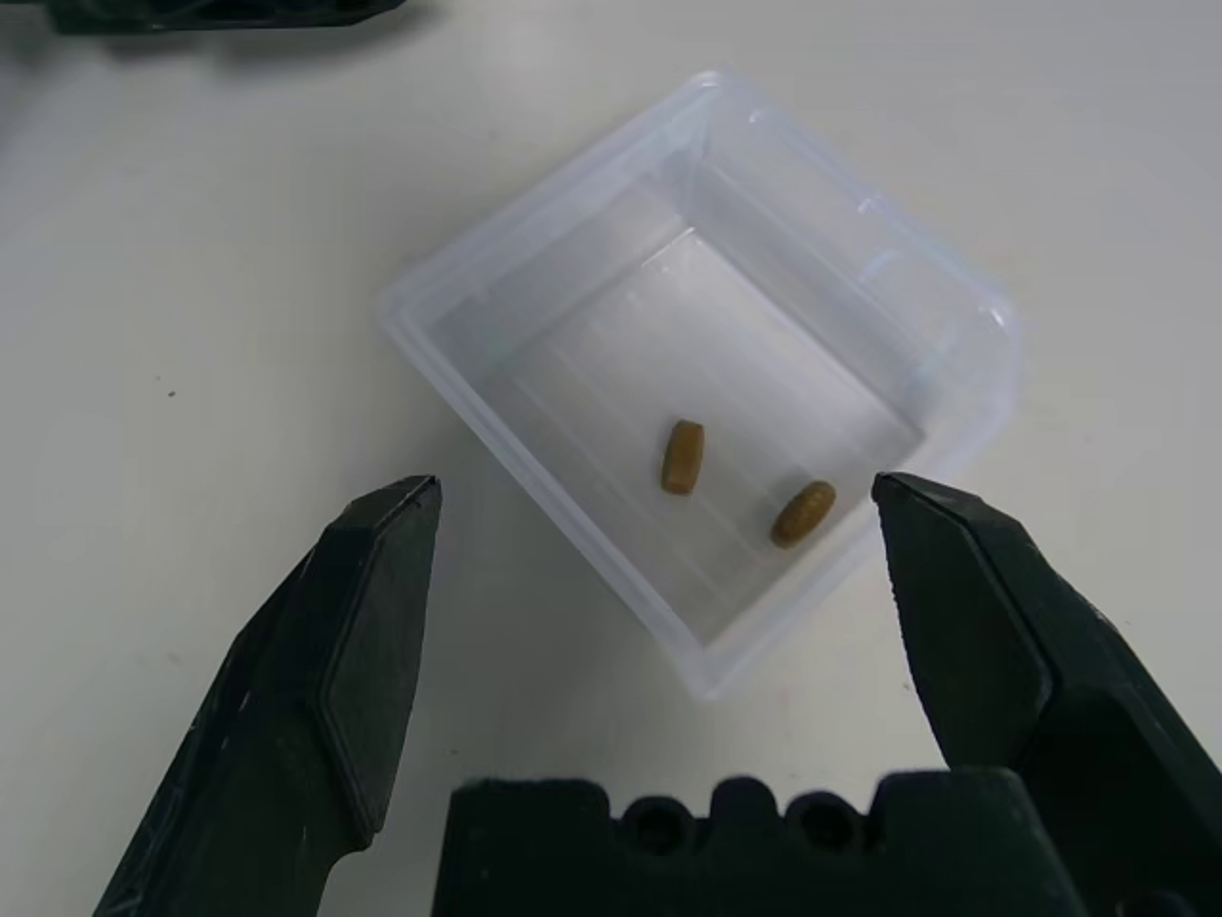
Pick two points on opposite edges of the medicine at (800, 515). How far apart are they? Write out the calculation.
Real size ≈ 2.0 cm
Opposite edges: (773, 543), (830, 486)
Size in the image = √((830 - 773)² + (543 - 486)²) = 81 px
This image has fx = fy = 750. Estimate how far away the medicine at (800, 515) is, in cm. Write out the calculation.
Distance = focal length · real size / size in the image = 750 · 2.0 / 81 = 18.5 cm
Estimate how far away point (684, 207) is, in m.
0.223
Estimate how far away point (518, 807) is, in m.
0.063
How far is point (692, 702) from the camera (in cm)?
16.9
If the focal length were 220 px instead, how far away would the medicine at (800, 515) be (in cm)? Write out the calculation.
Distance = focal length · real size / size in the image = 220 · 2.0 / 81 = 5.4 cm
